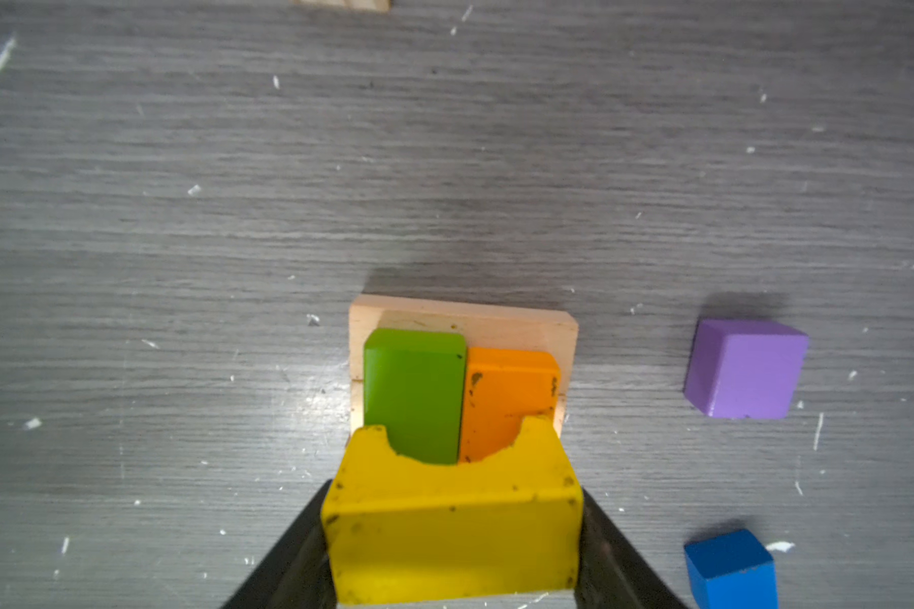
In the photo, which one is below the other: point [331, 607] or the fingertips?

point [331, 607]

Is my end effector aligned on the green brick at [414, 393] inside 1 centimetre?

no

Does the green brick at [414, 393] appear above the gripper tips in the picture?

yes

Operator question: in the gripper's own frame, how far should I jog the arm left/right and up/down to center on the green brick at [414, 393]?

1.4 centimetres to the left; 2.1 centimetres up

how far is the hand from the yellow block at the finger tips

1.9 centimetres

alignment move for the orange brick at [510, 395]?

1.4 centimetres to the right; 2.0 centimetres up

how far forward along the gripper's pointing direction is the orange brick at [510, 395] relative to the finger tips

1.8 centimetres

